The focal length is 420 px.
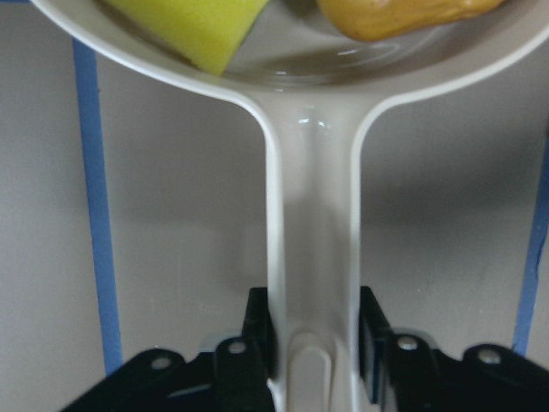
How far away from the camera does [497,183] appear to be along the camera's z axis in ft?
0.750

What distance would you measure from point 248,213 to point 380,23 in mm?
110

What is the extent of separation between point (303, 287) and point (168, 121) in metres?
0.110

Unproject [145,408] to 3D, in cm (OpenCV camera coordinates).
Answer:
(-2.8, 4.4, 9.3)

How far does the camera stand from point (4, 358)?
232mm

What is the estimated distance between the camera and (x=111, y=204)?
216 mm

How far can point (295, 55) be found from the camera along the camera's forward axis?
185 mm

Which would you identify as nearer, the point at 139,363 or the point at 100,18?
the point at 139,363

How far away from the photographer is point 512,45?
0.470 feet

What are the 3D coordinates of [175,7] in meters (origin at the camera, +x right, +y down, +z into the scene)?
(-0.034, -0.068, 0.146)

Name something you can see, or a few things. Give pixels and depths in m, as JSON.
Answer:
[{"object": "dustpan", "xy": [312, 216], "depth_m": 0.151}]

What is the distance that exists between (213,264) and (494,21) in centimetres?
16.9

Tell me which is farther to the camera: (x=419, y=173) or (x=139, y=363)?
(x=419, y=173)

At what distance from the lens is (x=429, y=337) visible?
0.112m

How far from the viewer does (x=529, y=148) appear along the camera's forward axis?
0.738 feet

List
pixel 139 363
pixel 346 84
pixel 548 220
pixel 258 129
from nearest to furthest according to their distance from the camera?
pixel 139 363, pixel 346 84, pixel 258 129, pixel 548 220

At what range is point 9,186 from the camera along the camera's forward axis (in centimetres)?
21.0

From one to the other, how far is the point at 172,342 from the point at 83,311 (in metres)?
0.050
